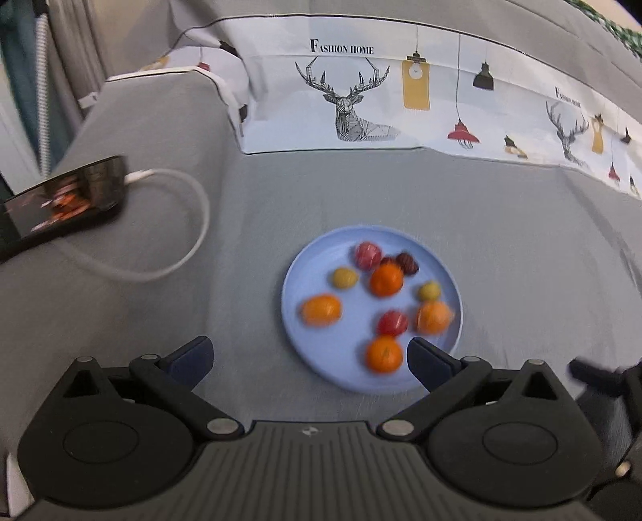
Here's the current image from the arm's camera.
Question: The phone near x=64, y=200 to the light blue plate near x=305, y=340, how far (centimetres)? Round it. Spell it out.
Answer: Twenty-seven centimetres

Question: The point at x=425, y=252 to the point at x=530, y=77, how far (centimetres)? Round it. Spell it out.
Answer: Fifty-nine centimetres

Question: The point at x=167, y=100 to the point at x=222, y=419, how far (centimetres)? Round it. Spell it out.
Answer: Thirty-seven centimetres

